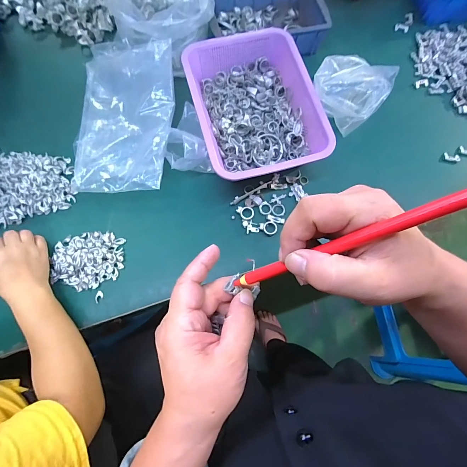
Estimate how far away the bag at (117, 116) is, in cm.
53.5
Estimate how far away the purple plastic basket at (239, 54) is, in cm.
54.8
